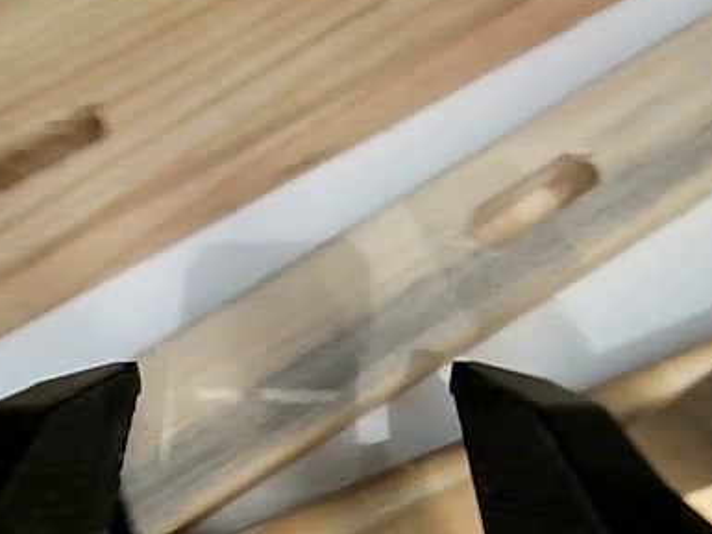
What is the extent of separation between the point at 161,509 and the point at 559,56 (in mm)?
153

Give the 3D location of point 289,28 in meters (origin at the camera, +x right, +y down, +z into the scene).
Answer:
(-0.017, -0.059, 0.150)

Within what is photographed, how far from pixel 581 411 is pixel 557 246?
5.8cm

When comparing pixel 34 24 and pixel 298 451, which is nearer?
pixel 298 451

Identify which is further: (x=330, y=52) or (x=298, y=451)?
(x=330, y=52)

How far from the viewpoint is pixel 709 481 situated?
0.105 metres

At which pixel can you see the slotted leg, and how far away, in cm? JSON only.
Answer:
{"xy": [511, 239], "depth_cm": 12.7}

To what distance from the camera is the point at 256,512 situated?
115mm

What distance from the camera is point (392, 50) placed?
0.475ft

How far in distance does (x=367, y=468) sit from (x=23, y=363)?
0.288 ft

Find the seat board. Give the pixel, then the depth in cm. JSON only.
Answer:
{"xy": [196, 34], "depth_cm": 15.1}

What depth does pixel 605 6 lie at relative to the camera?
0.174 meters

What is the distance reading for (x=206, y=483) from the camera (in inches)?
4.09

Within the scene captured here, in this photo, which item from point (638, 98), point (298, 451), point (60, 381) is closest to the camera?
point (60, 381)

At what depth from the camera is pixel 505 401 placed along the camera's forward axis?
0.267ft

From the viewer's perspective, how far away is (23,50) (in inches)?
6.02

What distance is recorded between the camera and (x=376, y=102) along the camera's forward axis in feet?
0.480

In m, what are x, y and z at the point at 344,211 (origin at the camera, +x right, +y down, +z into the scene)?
(-0.003, -0.014, 0.147)
